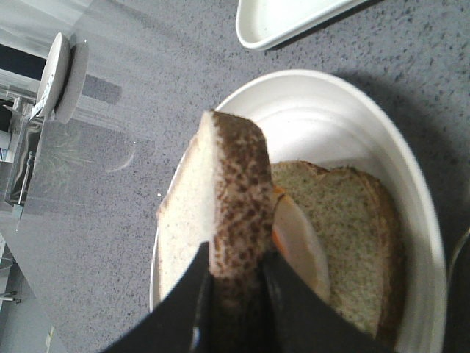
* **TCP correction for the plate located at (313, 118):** right 1.6 in; up 1.2 in
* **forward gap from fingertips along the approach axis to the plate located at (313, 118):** 3.3 in
